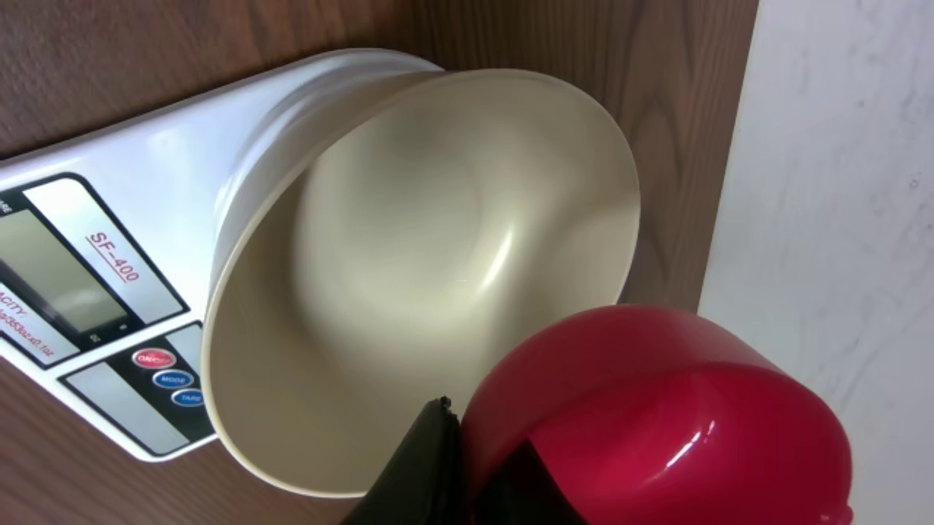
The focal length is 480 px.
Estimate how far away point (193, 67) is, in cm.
17.3
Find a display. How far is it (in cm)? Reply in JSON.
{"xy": [37, 257], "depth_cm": 16.0}
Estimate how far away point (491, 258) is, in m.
0.242
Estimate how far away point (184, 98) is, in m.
0.176
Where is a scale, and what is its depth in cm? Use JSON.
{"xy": [132, 201], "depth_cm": 16.4}
